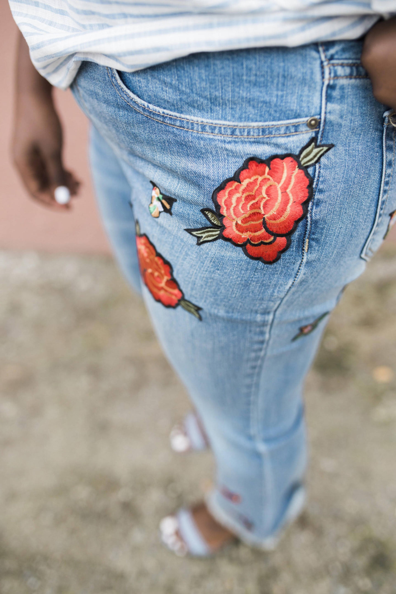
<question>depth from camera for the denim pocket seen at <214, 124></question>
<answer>41.4 centimeters</answer>
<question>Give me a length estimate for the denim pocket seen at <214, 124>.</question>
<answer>15.5 centimeters</answer>
